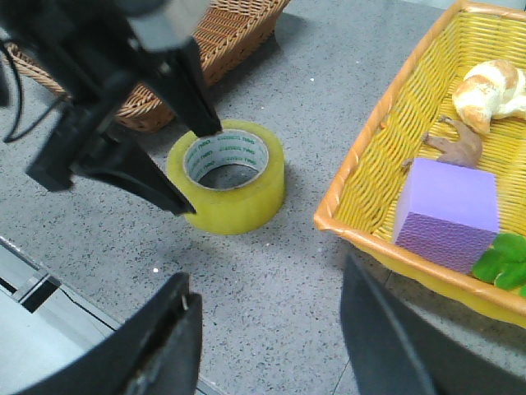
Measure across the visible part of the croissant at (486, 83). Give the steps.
True size ≈ 6.2 cm
Edges: (479, 63), (500, 118)
Apparent size = sqrt((500 - 479)^2 + (118 - 63)^2) = 59 px
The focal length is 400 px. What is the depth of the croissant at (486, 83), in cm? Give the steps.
Depth = focal length * true size / apparent size = 400 * 6.2 / 59 = 42.0 cm
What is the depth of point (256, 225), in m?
0.380
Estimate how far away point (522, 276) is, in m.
0.309
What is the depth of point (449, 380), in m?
0.062
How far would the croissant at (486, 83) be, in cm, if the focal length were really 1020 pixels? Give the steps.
Depth = focal length * true size / apparent size = 1020 * 6.2 / 59 = 107.2 cm
